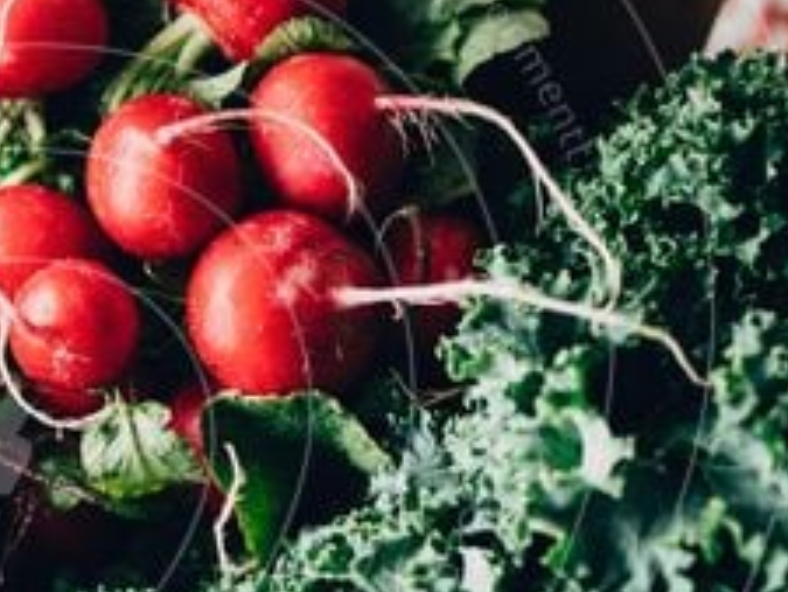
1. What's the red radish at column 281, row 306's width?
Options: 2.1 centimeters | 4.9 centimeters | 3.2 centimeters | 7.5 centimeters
3.2 centimeters
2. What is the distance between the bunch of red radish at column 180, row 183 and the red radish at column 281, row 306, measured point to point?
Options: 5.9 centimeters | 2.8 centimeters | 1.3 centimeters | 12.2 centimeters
2.8 centimeters
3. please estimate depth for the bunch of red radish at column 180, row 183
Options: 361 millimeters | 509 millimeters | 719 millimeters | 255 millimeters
509 millimeters
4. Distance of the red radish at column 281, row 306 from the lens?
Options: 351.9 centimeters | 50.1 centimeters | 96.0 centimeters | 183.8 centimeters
50.1 centimeters
